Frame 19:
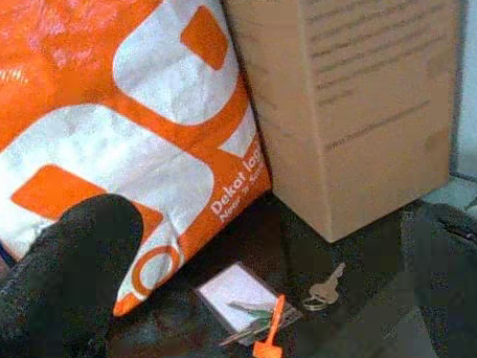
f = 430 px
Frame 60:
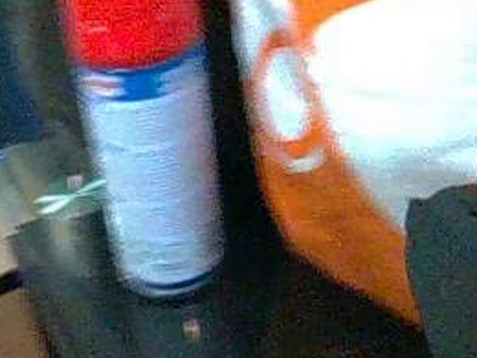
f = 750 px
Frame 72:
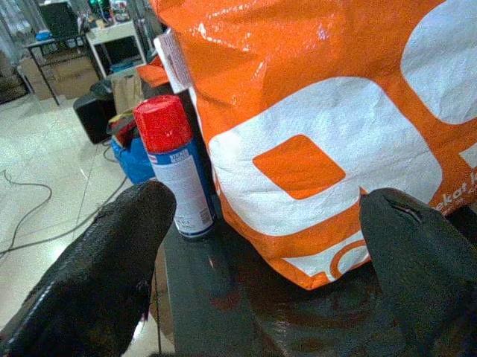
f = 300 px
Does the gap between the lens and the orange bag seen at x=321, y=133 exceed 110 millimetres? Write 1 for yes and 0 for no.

1

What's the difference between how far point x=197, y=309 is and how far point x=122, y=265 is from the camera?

around 286 millimetres

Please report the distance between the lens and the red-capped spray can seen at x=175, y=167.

around 373 millimetres

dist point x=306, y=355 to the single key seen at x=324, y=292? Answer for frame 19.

around 68 millimetres

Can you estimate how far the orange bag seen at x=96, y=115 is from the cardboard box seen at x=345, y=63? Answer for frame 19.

around 222 millimetres

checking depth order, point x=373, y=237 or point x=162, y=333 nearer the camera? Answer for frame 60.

point x=373, y=237

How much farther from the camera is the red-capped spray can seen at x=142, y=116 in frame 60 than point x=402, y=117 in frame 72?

111 millimetres

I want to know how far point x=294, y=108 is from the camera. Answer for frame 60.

around 332 millimetres

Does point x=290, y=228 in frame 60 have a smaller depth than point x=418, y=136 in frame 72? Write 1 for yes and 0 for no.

0

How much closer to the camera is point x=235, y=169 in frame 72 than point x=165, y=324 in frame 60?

140 millimetres

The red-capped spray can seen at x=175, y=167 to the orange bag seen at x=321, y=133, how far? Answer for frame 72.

around 196 millimetres

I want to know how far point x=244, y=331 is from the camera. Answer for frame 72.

around 321 millimetres

